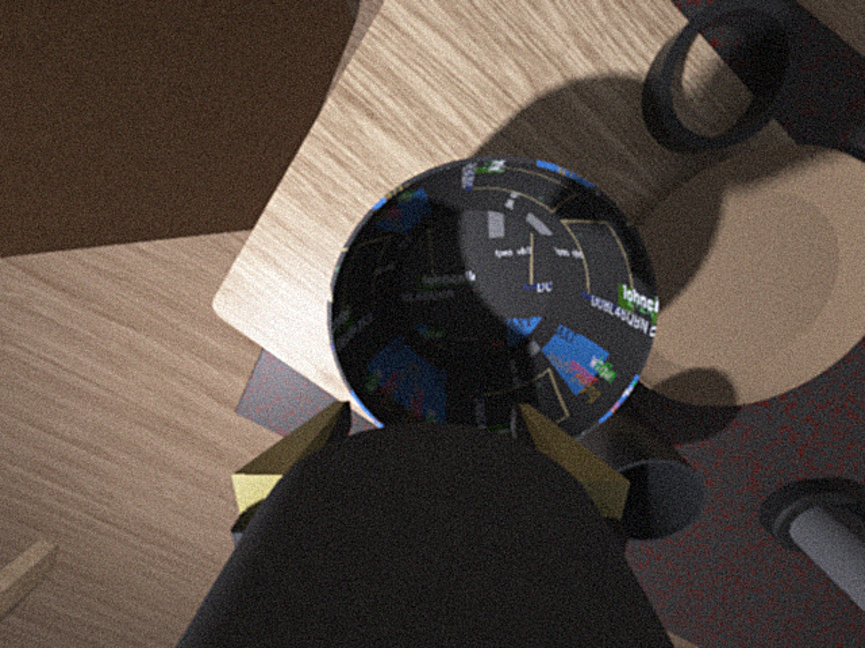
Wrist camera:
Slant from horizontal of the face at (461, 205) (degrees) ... 68
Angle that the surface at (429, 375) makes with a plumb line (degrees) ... 16
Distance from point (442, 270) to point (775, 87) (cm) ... 27.6
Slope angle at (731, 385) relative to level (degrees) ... 22
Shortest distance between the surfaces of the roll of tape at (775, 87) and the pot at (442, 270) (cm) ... 10.2
